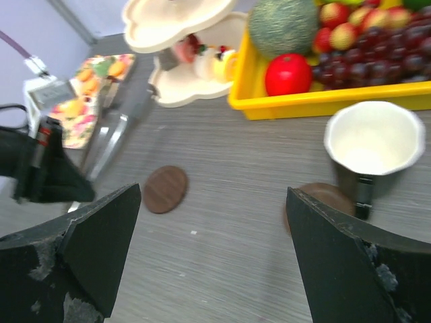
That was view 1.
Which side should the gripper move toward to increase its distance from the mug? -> left
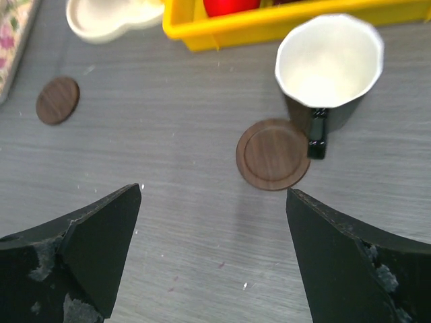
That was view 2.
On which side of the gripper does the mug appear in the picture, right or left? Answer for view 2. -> right
